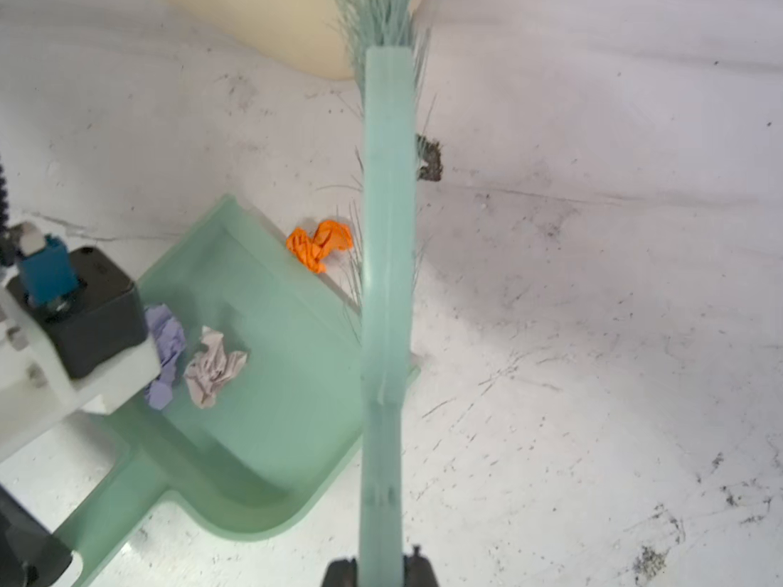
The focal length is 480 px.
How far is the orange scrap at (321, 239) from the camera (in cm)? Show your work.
Actual span ≈ 3.2 cm
Edges: (299, 259), (341, 223)
Apparent span = √((341 - 299)² + (259 - 223)²) = 55 px
Depth = focal length × actual span / apparent span = 480 × 3.2 / 55 = 27.9 cm
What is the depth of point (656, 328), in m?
0.286
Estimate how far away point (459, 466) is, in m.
0.272
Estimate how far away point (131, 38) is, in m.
0.303
